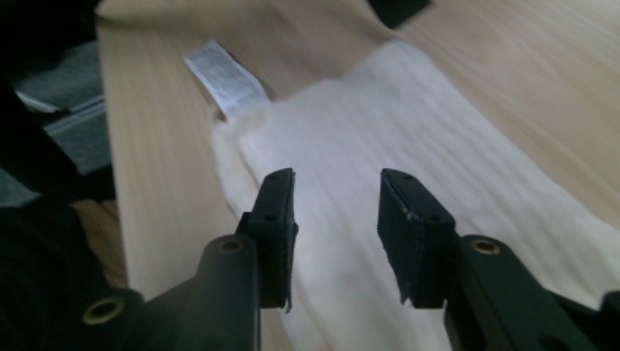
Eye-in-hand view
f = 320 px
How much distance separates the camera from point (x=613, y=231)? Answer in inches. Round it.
6 inches.
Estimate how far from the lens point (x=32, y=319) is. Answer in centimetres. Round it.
Its depth is about 19 centimetres.
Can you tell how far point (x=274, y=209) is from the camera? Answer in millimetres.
Roughly 78 millimetres.
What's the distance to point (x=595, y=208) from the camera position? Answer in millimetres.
About 147 millimetres.
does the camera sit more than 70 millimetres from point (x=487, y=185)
yep
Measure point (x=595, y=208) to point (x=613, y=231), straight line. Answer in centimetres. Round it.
Just about 1 centimetre.
